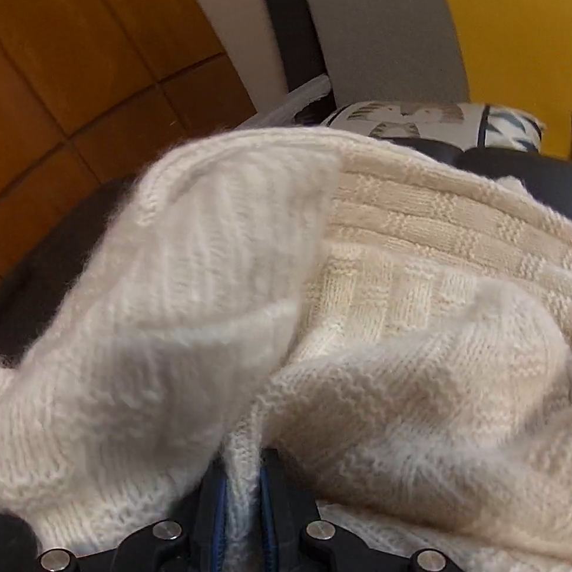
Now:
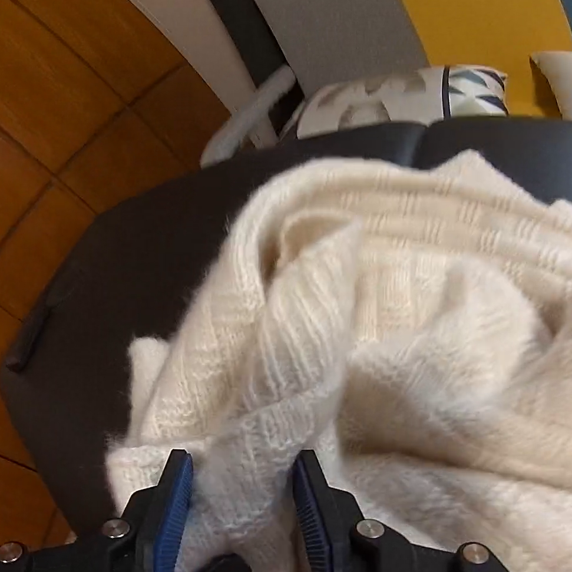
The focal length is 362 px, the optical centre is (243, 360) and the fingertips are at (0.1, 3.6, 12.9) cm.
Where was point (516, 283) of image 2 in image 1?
[559, 319]
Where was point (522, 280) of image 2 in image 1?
[565, 317]
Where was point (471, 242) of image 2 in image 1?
[510, 265]
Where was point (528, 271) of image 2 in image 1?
out of view
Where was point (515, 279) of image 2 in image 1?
[558, 315]
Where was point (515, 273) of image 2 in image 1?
[559, 307]
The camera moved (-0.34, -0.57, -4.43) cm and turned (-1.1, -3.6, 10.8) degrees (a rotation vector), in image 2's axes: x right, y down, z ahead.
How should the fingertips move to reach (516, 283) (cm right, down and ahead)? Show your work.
Same point in image 1: (559, 319)
Lens distortion: too large to triangulate
Estimated depth ≈ 16.1 cm
Right of the camera ≈ 15.7 cm
Down from the camera ≈ -4.5 cm
From the fingertips = (right, down, depth) - fingertips = (15.7, -4.5, 16.1) - (0.1, 3.6, 12.9) = (15.6, -8.1, 3.2) cm
Between the fingers? no
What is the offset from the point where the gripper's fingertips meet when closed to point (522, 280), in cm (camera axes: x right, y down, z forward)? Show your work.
Same point in image 1: (565, 317)
Lens distortion: too large to triangulate
Estimated depth ≈ 15.9 cm
Right of the camera ≈ 16.1 cm
Down from the camera ≈ -4.6 cm
From the fingertips = (right, down, depth) - fingertips = (16.1, -4.6, 15.9) - (0.1, 3.6, 12.9) = (16.0, -8.2, 3.0) cm
Between the fingers? no
